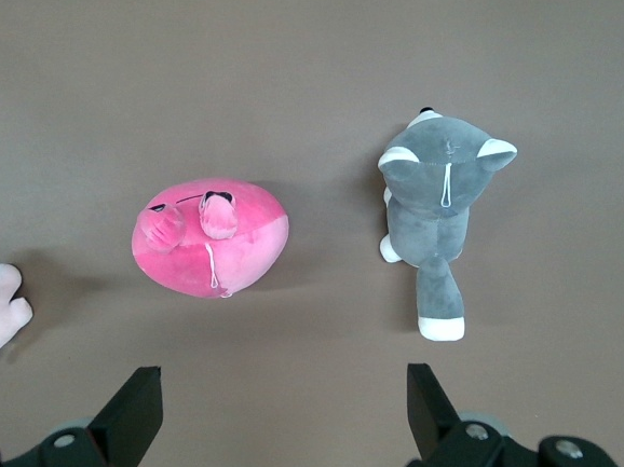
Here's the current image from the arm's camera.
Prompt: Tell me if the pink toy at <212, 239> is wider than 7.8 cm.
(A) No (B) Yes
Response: (B)

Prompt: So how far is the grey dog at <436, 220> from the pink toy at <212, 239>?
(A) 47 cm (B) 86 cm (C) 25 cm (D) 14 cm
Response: (C)

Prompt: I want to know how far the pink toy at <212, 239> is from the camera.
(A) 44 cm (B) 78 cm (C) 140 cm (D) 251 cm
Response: (A)

